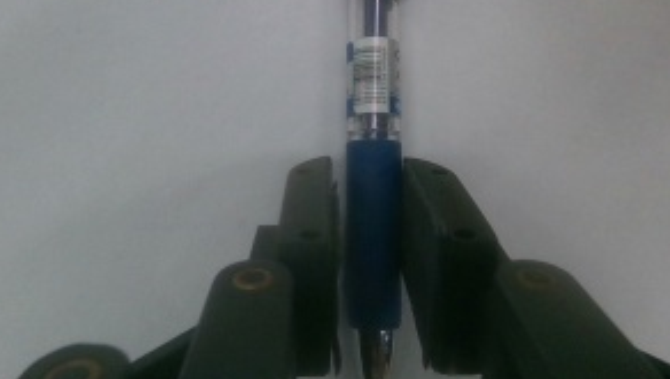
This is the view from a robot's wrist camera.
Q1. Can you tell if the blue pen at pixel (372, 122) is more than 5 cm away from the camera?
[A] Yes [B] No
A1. [A] Yes

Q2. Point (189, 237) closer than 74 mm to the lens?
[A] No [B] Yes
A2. [A] No

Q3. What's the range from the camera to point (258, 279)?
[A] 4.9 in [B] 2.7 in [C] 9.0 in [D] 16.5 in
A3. [B] 2.7 in

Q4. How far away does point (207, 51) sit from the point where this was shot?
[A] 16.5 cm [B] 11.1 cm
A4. [B] 11.1 cm

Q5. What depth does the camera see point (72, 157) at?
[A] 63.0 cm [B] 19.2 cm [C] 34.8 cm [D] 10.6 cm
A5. [D] 10.6 cm

